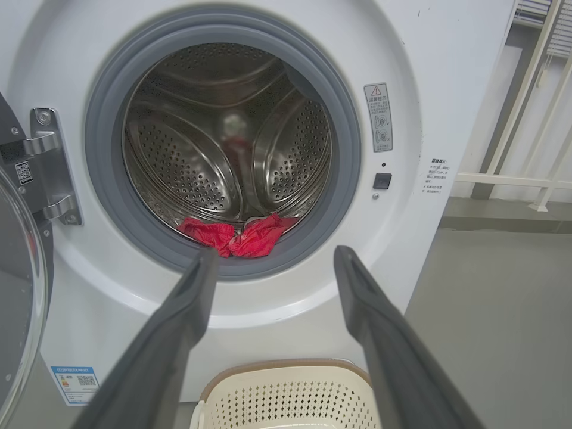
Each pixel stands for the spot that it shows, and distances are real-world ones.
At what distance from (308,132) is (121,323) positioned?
1.838 ft

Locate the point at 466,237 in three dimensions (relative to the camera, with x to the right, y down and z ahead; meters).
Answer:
(0.827, 0.107, 1.354)

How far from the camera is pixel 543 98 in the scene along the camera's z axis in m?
1.432

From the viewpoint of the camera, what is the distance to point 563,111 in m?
1.446

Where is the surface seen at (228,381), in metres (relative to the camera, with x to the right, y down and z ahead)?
(-0.095, 0.278, 0.465)

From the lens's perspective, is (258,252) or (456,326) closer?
(258,252)

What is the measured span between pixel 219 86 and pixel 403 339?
0.681m

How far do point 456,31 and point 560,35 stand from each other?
1482 millimetres

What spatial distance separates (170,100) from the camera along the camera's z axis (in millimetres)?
649

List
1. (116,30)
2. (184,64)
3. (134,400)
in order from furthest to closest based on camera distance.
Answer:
1. (184,64)
2. (116,30)
3. (134,400)

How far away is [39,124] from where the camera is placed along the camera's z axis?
0.304 meters

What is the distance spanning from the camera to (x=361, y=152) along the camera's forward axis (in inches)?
15.08

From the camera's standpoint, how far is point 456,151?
0.378 meters

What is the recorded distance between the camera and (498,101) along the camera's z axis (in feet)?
4.814

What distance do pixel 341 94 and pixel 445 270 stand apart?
97.4cm

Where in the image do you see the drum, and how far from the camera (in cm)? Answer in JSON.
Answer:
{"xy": [234, 159], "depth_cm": 72.1}

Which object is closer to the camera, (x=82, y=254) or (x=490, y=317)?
(x=82, y=254)

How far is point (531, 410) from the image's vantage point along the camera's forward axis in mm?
602
